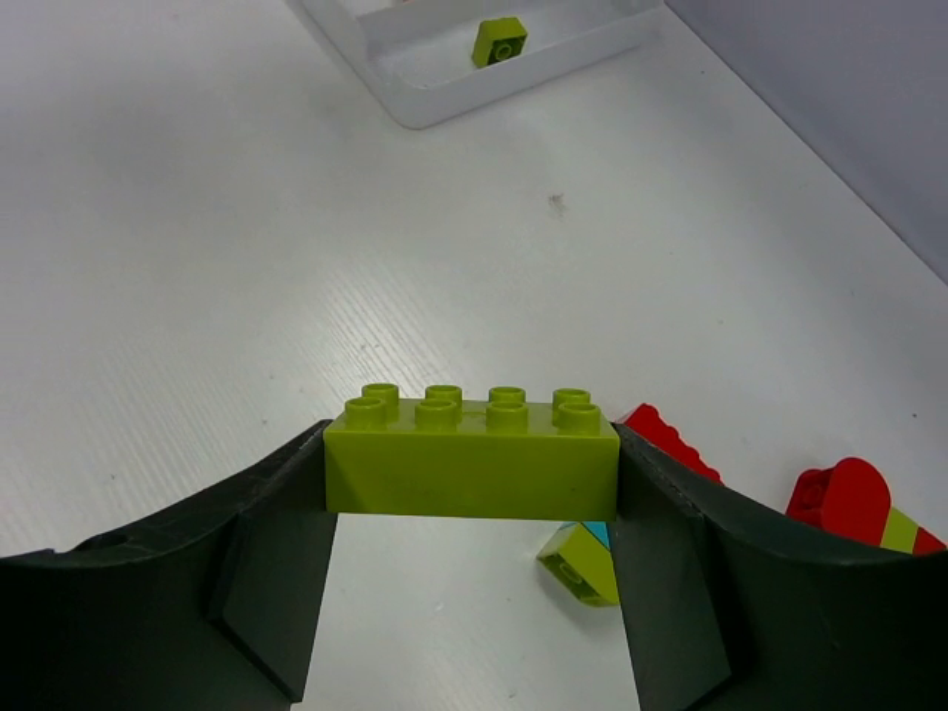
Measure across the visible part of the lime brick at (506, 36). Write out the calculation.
Physical size ≈ 4.0 cm
Opposite edges: (473, 48), (525, 30)
Size in pixels = sqrt((525 - 473)^2 + (48 - 30)^2) = 55 px
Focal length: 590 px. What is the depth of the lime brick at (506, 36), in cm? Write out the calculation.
Depth = focal length * physical size / size in pixels = 590 * 4.0 / 55 = 42.9 cm
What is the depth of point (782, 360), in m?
0.399
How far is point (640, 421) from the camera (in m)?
0.319
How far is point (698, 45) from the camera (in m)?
0.530
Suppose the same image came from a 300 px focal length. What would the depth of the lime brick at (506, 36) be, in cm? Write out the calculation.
Depth = focal length * physical size / size in pixels = 300 * 4.0 / 55 = 21.8 cm
